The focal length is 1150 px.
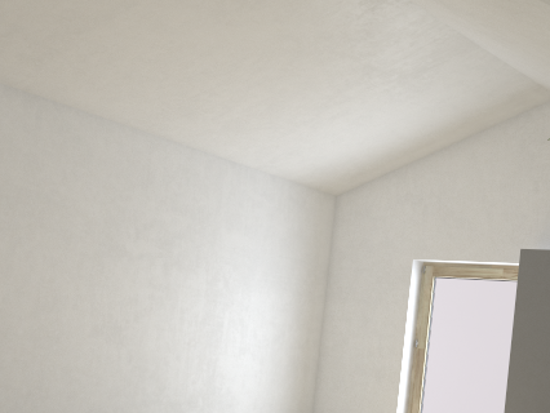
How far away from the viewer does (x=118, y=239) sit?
932cm

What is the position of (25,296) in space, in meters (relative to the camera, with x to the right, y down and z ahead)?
(-1.84, 0.67, 8.58)

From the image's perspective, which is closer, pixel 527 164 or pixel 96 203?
pixel 96 203

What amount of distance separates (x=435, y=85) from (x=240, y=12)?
230cm

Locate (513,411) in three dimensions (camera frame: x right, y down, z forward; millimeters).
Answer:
(2069, 1774, 9751)

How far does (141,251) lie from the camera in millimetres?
9524

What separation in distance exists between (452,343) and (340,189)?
6.40 ft

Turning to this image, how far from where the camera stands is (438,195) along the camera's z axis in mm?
10990

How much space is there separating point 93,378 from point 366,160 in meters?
3.48

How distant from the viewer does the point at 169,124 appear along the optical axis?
953cm

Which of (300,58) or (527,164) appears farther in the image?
(527,164)

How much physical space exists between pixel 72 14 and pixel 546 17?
3.17m

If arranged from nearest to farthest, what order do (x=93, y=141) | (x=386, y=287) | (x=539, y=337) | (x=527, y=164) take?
(x=93, y=141) < (x=539, y=337) < (x=527, y=164) < (x=386, y=287)

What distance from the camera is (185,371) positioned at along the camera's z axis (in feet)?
32.6

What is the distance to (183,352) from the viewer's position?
32.5 ft

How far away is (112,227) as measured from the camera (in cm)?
928

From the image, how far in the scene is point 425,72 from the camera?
9.47 metres

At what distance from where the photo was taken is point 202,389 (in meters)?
10.1

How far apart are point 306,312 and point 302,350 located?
0.37 meters

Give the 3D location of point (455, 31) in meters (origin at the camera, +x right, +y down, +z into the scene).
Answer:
(1.39, -1.34, 8.90)

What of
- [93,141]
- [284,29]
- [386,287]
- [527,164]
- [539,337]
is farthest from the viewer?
[386,287]

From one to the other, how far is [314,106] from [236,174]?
46.4 inches
